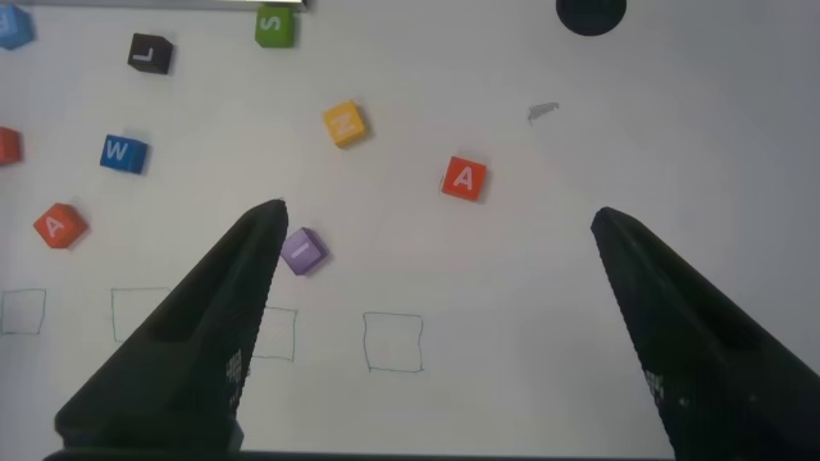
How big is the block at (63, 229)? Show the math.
Physical span ≈ 3.3 cm
Edges: (48, 212), (74, 240)
Apparent span = sqrt((74 - 48)^2 + (240 - 212)^2) = 38 px
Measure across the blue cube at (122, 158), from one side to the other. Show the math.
Physical span ≈ 2.9 cm
Edges: (120, 169), (128, 138)
Apparent span = sqrt((128 - 120)^2 + (169 - 138)^2) = 32 px
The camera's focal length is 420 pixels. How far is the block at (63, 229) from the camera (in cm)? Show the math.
Depth = focal length * physical span / apparent span = 420 * 3.3 / 38 = 36.5 cm
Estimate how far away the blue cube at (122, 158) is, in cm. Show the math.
Depth = focal length * physical span / apparent span = 420 * 2.9 / 32 = 38.1 cm
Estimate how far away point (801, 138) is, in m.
0.337
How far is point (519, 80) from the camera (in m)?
0.359
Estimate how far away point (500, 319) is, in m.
0.346
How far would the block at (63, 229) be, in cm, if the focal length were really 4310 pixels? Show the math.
Depth = focal length * physical span / apparent span = 4310 * 3.3 / 38 = 374.3 cm
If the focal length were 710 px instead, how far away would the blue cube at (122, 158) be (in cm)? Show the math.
Depth = focal length * physical span / apparent span = 710 * 2.9 / 32 = 64.3 cm
